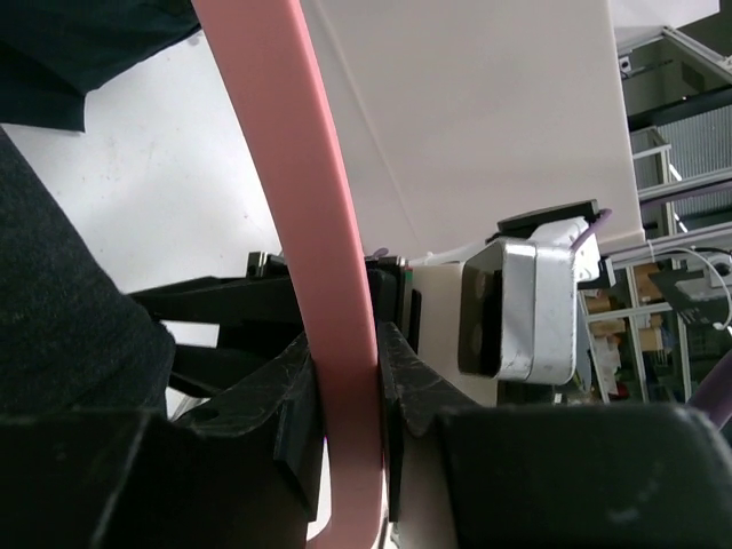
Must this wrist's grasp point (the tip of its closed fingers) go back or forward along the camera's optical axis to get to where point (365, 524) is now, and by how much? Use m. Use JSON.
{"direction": "back", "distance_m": 0.030}

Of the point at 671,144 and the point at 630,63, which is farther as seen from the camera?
the point at 671,144

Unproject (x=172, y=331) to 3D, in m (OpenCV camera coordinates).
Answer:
(-0.220, 0.056, 0.497)

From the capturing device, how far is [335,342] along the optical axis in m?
0.105

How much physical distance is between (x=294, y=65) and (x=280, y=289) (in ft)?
0.334

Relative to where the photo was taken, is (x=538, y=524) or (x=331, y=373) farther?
(x=331, y=373)

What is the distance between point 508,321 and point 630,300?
4185 millimetres

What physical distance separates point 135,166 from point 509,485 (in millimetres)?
564

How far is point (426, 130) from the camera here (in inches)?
31.95

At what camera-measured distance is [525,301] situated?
0.134 meters

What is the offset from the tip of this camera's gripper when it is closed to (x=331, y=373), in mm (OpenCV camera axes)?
(-3, 6, -42)

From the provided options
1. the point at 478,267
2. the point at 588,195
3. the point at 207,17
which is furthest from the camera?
the point at 588,195

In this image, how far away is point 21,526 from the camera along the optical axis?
0.029m

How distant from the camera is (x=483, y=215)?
0.898 meters

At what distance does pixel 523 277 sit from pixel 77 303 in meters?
0.147

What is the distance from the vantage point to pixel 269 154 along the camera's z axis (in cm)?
8.6

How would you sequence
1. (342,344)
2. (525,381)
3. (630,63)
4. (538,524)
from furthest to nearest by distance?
1. (630,63)
2. (525,381)
3. (342,344)
4. (538,524)

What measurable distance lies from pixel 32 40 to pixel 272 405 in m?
0.408

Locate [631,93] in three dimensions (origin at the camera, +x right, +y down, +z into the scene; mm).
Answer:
(2081, -1488, 3509)

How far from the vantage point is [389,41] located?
727 mm

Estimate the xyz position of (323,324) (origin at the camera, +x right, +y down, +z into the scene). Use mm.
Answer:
(-11, 10, 102)

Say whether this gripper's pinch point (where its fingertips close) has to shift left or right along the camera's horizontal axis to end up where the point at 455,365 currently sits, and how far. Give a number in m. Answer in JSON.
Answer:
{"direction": "right", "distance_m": 0.038}

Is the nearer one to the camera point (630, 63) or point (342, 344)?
point (342, 344)

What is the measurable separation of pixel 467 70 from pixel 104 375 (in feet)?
2.443

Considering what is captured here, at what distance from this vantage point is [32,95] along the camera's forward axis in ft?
1.306

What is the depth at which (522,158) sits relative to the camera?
2.683 ft

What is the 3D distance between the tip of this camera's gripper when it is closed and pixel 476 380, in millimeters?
46
